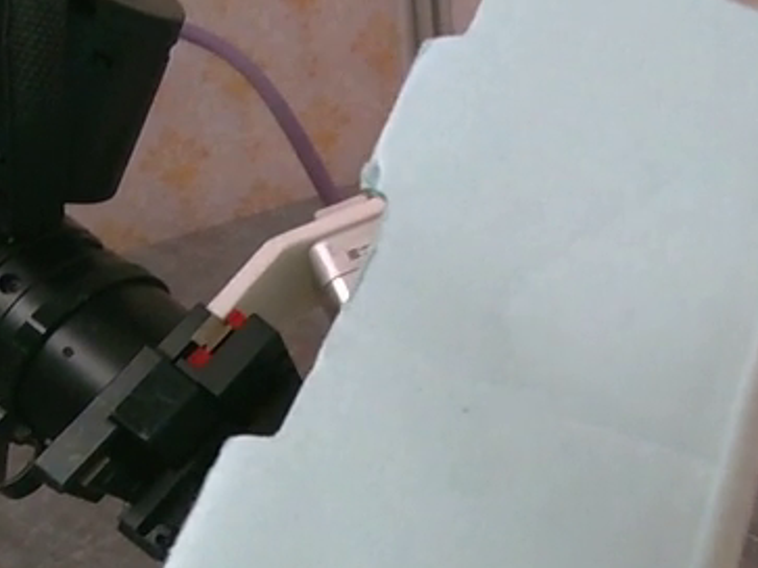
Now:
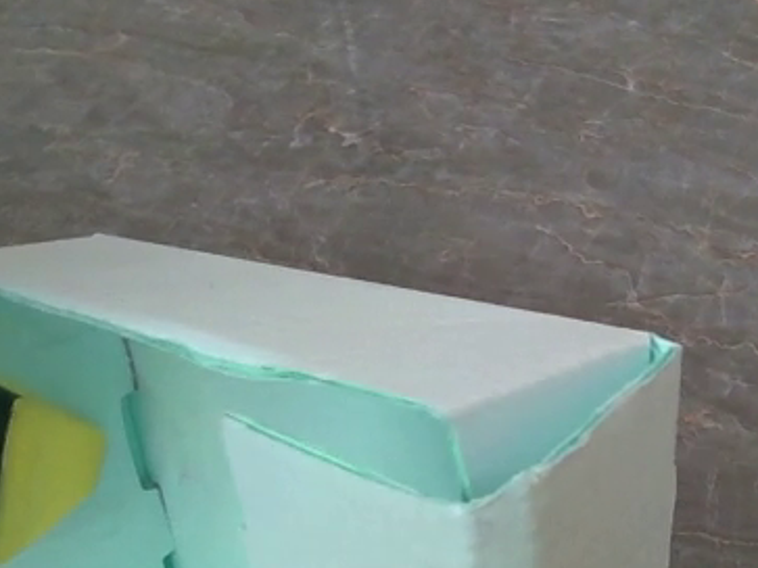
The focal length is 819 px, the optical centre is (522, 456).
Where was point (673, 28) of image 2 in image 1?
hidden
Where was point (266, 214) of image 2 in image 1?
hidden
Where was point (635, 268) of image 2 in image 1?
hidden
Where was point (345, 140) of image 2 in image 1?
hidden
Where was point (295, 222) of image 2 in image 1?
hidden
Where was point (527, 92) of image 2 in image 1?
hidden
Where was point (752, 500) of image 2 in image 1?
out of view
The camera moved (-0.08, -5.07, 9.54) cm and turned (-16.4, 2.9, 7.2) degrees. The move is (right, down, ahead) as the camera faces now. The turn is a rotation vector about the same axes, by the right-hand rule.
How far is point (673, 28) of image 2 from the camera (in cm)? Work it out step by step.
In image 1: hidden, so can't triangulate
Depth ≈ 42.0 cm
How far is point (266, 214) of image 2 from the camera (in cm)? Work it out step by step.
In image 1: hidden, so can't triangulate
Depth ≈ 35.8 cm
